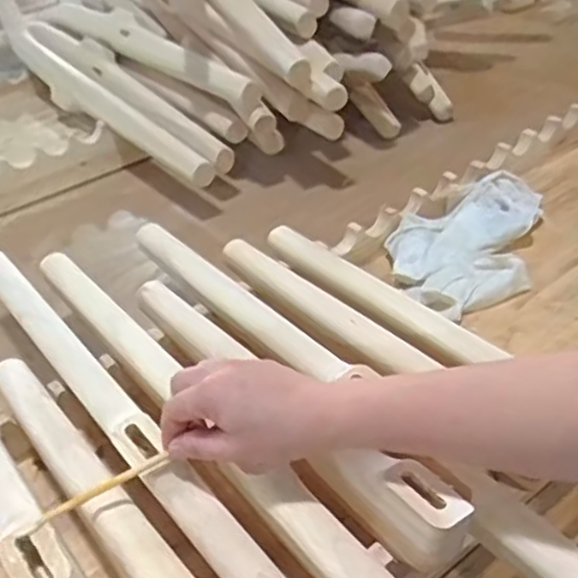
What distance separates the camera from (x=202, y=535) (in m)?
0.45

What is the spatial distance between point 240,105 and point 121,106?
0.19 m

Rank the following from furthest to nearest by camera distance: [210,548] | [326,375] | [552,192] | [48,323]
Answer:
[552,192] → [48,323] → [326,375] → [210,548]

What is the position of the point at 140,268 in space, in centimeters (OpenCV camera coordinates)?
(-17.8, -2.0, 88.5)

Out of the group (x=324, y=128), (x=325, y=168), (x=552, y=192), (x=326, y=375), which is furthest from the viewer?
(x=325, y=168)

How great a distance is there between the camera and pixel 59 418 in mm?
574

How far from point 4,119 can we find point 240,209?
52.2 cm

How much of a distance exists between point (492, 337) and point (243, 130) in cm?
50.2

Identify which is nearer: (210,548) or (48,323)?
(210,548)

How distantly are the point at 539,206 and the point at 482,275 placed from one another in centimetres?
14.9

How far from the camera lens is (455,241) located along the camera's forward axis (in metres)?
0.75

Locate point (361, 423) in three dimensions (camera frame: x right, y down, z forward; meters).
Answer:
(0.046, 0.083, 0.406)

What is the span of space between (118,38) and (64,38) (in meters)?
0.14

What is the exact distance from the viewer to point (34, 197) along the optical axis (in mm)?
1068

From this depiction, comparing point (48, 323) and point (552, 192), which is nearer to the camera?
point (48, 323)

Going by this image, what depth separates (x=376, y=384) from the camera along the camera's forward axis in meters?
0.41

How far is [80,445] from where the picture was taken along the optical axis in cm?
53.5

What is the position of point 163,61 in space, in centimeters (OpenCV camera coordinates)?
(-17.4, -32.7, 108.6)

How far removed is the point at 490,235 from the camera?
2.472 feet

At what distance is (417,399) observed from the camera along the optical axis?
0.39 m

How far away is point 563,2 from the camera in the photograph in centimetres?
137.3

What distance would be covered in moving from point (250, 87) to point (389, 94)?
0.914 ft

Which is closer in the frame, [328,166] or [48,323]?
[48,323]
